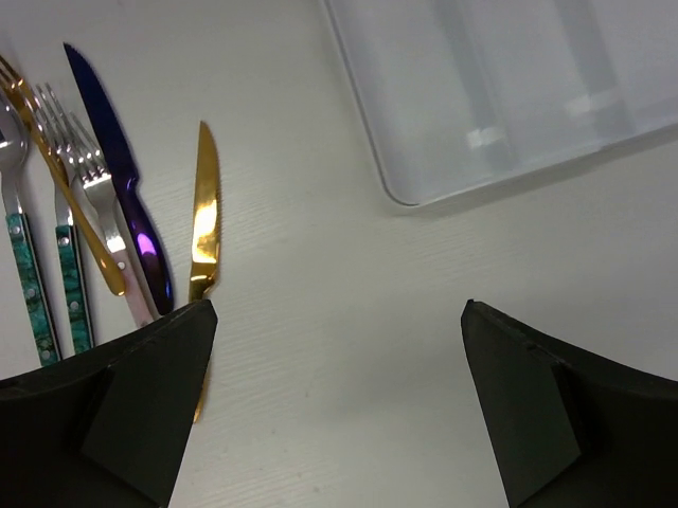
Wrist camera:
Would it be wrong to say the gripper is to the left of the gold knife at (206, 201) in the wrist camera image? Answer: yes
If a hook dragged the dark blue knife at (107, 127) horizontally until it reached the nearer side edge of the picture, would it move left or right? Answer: left
